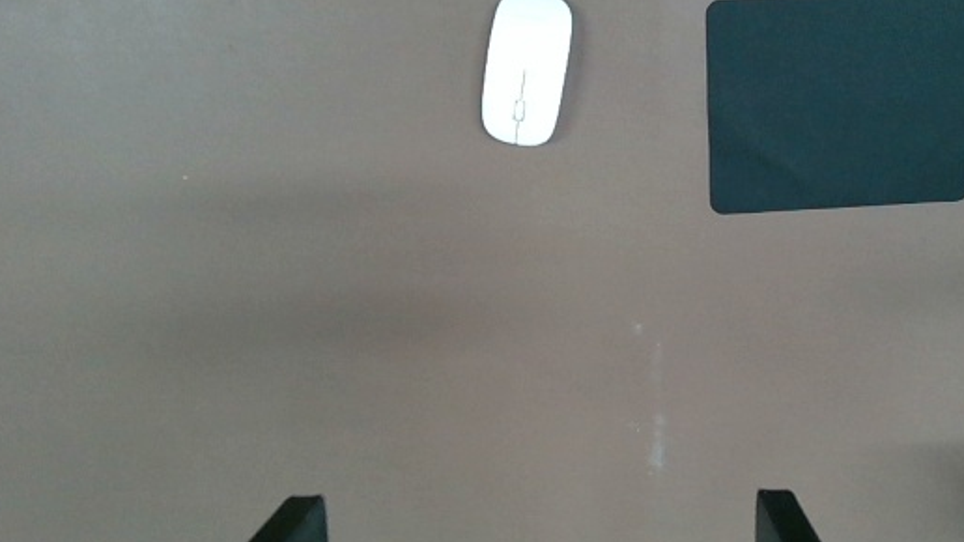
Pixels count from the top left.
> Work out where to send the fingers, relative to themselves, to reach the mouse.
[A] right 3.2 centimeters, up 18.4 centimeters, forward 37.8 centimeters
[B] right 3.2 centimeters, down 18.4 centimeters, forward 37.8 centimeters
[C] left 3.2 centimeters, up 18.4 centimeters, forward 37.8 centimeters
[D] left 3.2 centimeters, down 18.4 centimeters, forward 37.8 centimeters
[C] left 3.2 centimeters, up 18.4 centimeters, forward 37.8 centimeters
